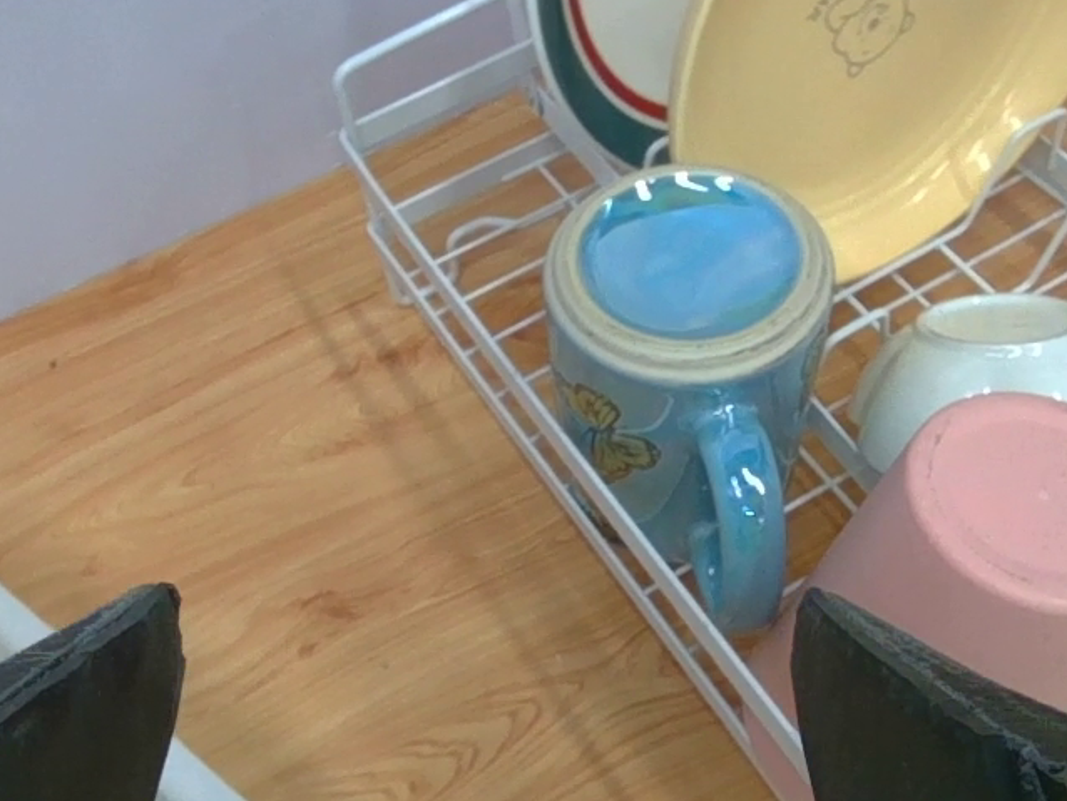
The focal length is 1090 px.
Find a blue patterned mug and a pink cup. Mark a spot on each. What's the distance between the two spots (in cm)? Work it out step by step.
Blue patterned mug: pixel (686, 273), depth: about 31.1 cm
Pink cup: pixel (1005, 545), depth: about 23.6 cm
Difference in the image plane: about 9.3 cm
Depth difference = 31.1 - 23.6 = 7.5 cm
Distance = sqrt(difference in the image plane^2 + depth difference^2) = sqrt(9.3^2 + 7.5^2) = 11.9 cm
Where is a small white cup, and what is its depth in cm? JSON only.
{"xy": [999, 340], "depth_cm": 34.3}
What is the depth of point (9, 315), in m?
0.56
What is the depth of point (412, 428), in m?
0.49
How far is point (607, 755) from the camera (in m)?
0.41
